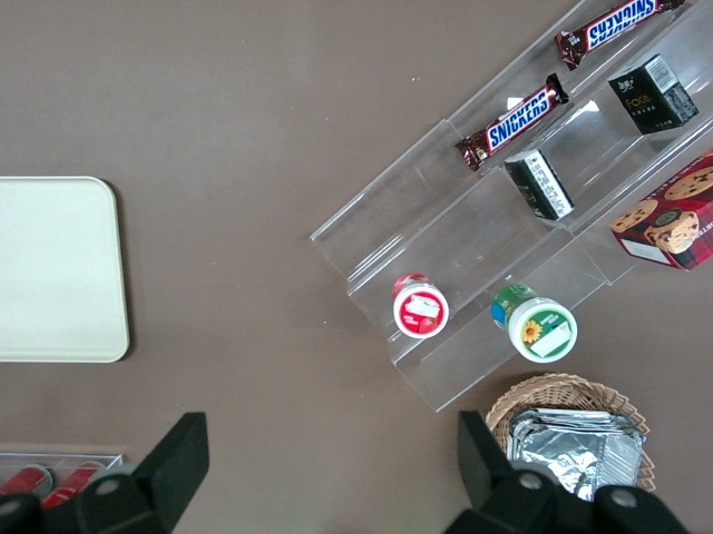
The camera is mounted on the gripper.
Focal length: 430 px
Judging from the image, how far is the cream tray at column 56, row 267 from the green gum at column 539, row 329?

63.4 centimetres

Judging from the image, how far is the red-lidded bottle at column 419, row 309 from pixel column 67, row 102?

53.7 centimetres

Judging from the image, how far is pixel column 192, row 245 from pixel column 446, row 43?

42.9 centimetres

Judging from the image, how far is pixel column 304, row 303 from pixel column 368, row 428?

21.2 centimetres

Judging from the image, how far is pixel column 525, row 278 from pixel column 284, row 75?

39.0 centimetres

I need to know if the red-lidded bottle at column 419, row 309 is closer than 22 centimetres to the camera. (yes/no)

no

